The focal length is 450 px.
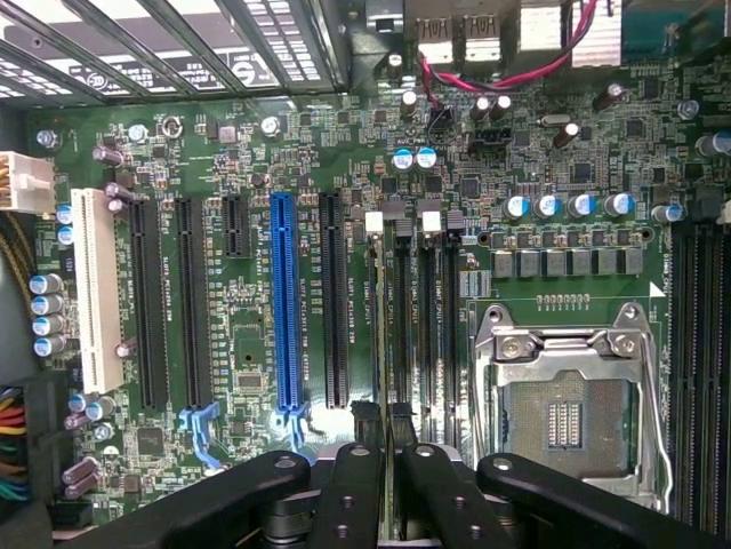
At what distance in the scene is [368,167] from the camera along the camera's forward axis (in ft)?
0.622

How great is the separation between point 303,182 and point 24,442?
15.6 cm

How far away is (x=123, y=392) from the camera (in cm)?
20.2

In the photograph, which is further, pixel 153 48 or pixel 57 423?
pixel 57 423

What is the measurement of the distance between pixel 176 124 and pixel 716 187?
0.227 metres

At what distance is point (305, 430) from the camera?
19.7 centimetres

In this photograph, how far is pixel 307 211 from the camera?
7.56 inches

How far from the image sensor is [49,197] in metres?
0.194

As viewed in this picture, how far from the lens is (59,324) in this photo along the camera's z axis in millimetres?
199

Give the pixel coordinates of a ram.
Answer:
(383, 376)

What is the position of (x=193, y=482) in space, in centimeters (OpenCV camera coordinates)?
(-7.8, 9.2, 20.3)

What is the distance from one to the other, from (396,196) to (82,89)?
0.134 m

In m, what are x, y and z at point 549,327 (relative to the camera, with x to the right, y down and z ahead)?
(0.078, 0.020, 0.188)

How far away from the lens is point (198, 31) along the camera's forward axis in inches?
5.35

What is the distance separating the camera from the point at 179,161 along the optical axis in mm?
194

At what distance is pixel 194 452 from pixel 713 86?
0.882 feet

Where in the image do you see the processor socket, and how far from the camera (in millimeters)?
(565, 399), 187 millimeters

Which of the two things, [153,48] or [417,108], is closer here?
[153,48]
